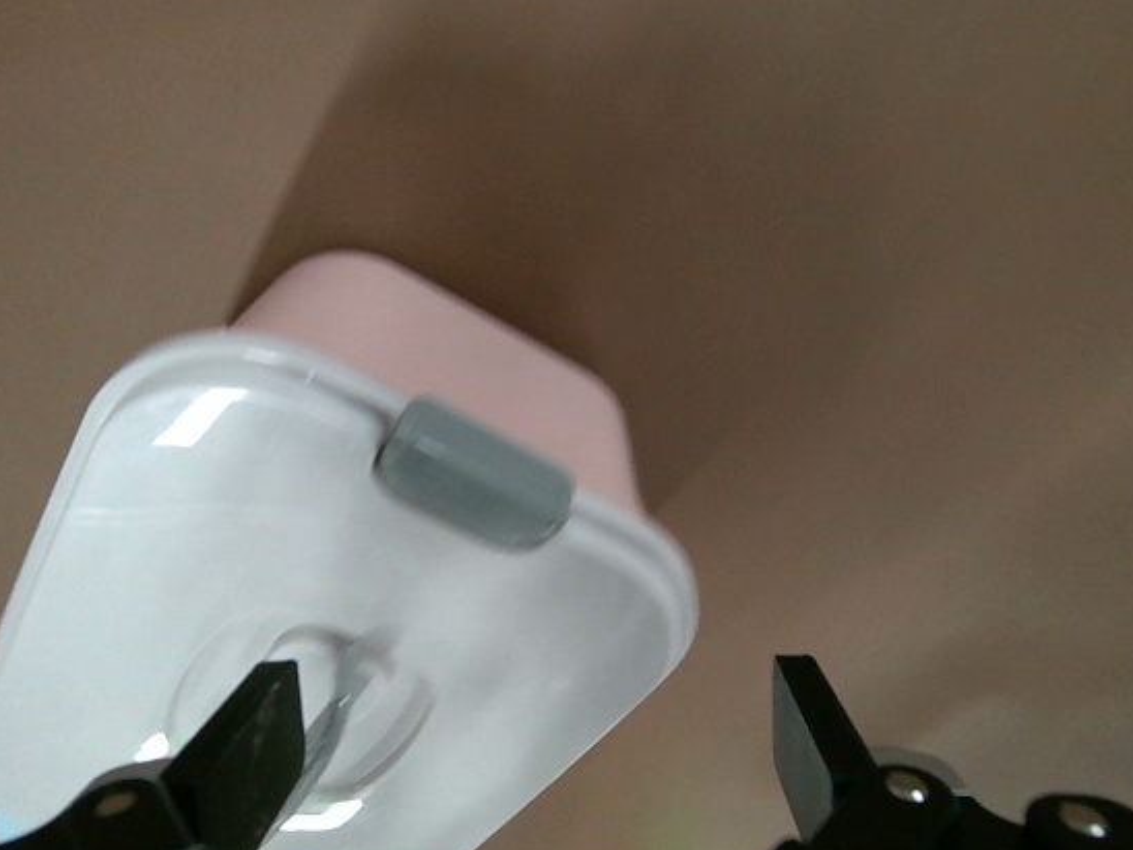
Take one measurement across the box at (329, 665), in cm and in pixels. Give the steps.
Physical size ~ 23.7 cm
Edge pixels: (32, 544), (572, 765)
Size in the image = sqrt((572 - 32)**2 + (765 - 544)**2) = 583 px
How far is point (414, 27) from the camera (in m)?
0.335
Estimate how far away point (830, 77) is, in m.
0.344
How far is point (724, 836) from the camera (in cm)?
68.0
